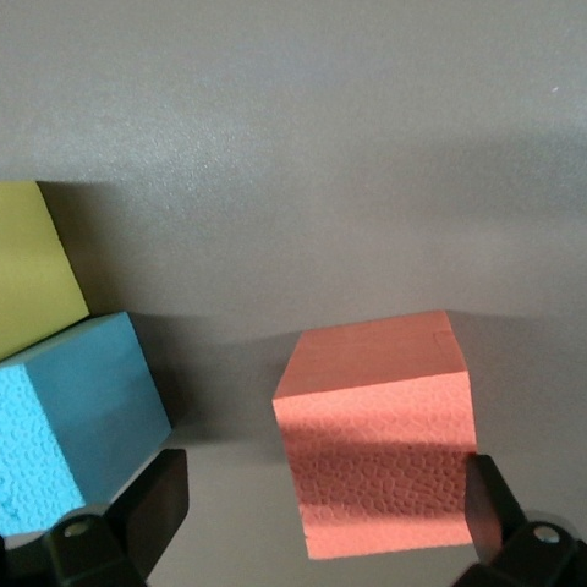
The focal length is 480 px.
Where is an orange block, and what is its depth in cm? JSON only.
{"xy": [379, 427], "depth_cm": 14.2}
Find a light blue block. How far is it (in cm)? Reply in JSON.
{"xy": [61, 427], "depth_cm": 15.6}
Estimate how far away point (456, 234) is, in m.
0.186
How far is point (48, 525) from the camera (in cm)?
16.0
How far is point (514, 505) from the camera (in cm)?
11.9
